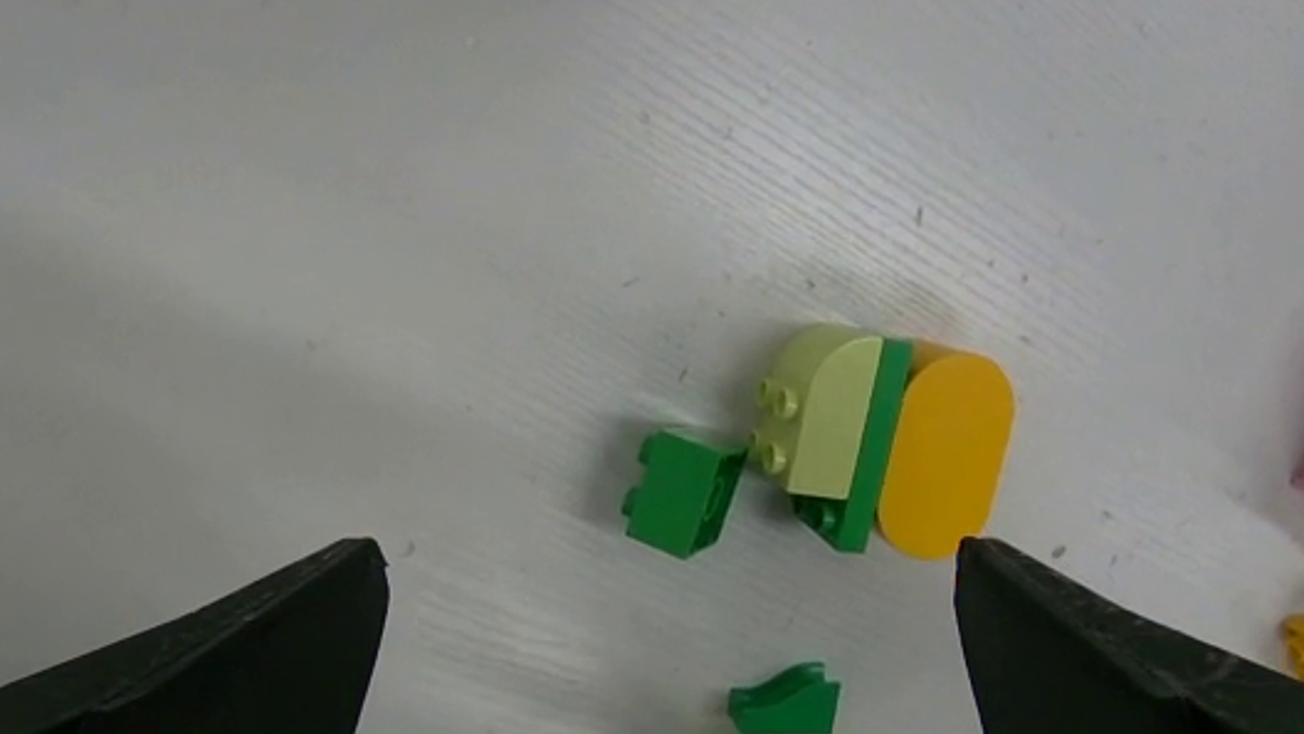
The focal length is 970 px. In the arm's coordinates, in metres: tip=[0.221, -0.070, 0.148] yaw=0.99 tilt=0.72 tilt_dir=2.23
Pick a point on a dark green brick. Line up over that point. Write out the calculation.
Dark green brick: pixel (685, 490)
Where the gripper would land: (549, 415)
Gap right in the picture ~ 0.032 m
Gap up in the picture ~ -0.017 m
Picture right, in the arm's axes = (cos(yaw), sin(yaw)) = (cos(0.99), sin(0.99)) = (0.549, 0.836)
Picture up, in the arm's axes = (-sin(yaw), cos(yaw)) = (-0.836, 0.549)
Move = gap right * picture right + gap up * picture up = 0.032 * (0.549, 0.836) + (-0.017) * (-0.836, 0.549) = (0.032, 0.017) m
Goal = tip + move = (0.221, -0.070) + (0.032, 0.017) = (0.253, -0.053) m
Distance to move = sqrt(0.032**2 + 0.017**2) = 0.036 m
Lined up before moving (within 0.02 m)? 0.036 >= 0.02, so no
